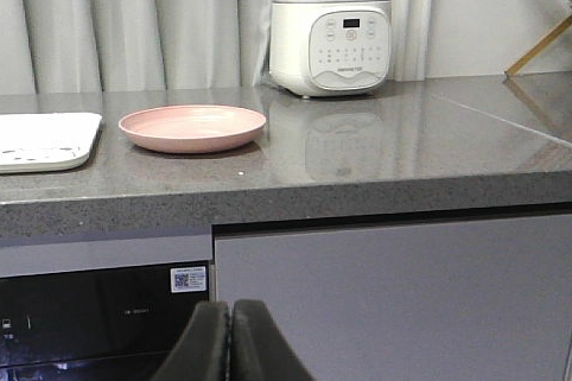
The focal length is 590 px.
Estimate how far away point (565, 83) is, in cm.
115.6
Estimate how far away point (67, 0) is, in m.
1.13
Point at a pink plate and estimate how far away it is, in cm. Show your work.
Pixel: (177, 127)
Edges: (121, 128), (262, 128)
Apparent span = 262 - 121 = 141 px
Physical span: about 19.0 cm
Depth = focal length * physical span / apparent span = 590 * 19.0 / 141 = 79.5 cm
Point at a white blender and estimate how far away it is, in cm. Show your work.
Pixel: (330, 13)
Edges: (272, 14), (389, 14)
Apparent span = 389 - 272 = 117 px
Physical span: about 20.8 cm
Depth = focal length * physical span / apparent span = 590 * 20.8 / 117 = 104.9 cm
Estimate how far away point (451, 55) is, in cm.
126.2
